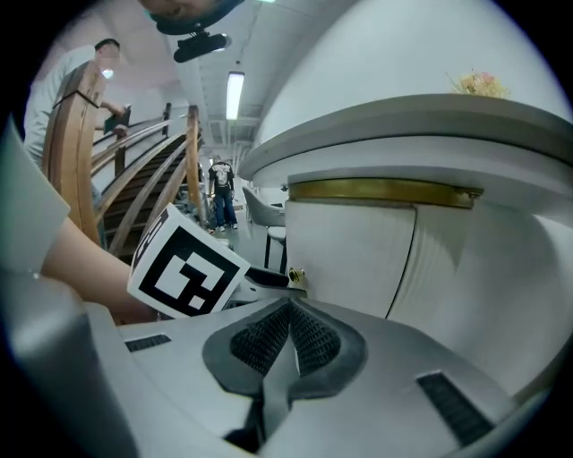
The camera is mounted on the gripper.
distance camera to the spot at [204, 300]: 0.09m
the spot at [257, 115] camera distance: 2.44m
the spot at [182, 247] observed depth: 0.08m
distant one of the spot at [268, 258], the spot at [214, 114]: The spot at [214, 114]
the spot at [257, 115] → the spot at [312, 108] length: 2.27m
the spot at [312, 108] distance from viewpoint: 0.94m
